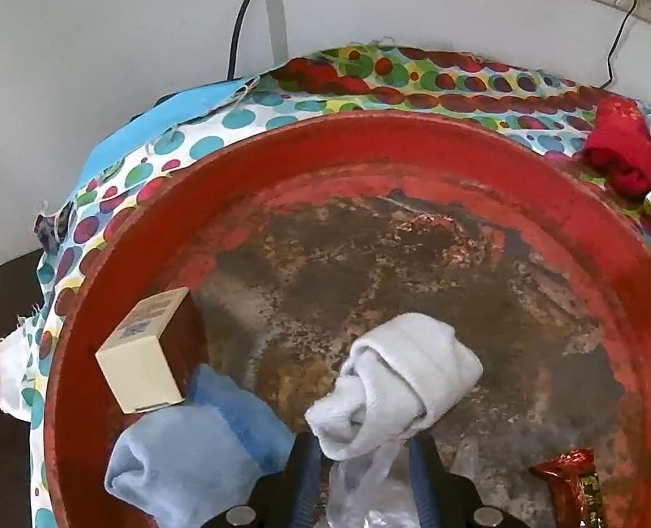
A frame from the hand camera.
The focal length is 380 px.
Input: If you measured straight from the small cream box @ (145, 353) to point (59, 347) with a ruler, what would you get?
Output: 73 mm
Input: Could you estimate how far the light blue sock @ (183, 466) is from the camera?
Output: 116 mm
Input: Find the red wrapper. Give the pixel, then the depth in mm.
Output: (575, 484), 115 mm
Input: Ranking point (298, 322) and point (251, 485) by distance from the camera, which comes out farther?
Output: Point (298, 322)
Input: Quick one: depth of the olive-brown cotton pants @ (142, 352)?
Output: The camera can't see the olive-brown cotton pants from here.
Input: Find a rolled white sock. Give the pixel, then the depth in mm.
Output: (401, 391), 117 mm
